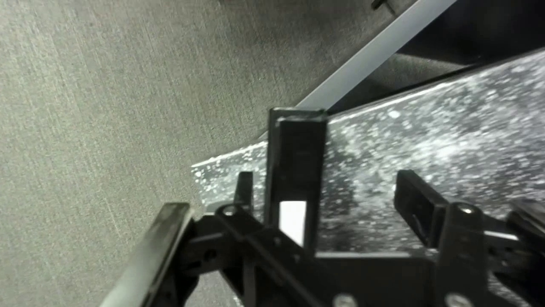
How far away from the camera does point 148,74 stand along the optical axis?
1054 millimetres

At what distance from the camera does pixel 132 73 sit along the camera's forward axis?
3.469 feet

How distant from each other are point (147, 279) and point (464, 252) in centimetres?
8.9

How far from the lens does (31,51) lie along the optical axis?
3.492 feet

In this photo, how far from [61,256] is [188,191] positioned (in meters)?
0.558

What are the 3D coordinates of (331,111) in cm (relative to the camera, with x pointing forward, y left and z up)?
(25.0, -4.7, 3.4)

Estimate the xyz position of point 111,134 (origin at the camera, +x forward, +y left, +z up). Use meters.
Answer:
(1.090, 0.561, 0.071)

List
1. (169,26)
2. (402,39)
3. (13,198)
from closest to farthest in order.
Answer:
(402,39), (169,26), (13,198)

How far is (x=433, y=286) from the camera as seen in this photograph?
0.082 m

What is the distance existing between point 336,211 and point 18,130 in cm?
130.6

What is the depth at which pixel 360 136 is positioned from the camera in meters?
0.208

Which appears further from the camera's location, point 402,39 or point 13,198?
point 13,198

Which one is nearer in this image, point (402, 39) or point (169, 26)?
point (402, 39)

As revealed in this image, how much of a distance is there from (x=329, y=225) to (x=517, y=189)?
0.126 m

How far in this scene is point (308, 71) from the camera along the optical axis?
40.29 inches

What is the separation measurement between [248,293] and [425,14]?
24.0cm

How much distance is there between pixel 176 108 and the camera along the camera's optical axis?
1.064 meters

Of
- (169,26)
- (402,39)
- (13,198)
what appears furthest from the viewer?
(13,198)

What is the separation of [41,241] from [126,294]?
1.391 metres

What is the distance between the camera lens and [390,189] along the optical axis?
0.693 ft

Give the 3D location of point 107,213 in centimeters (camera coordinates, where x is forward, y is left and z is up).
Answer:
(113.0, 59.8, -21.3)

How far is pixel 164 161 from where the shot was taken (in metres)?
1.092
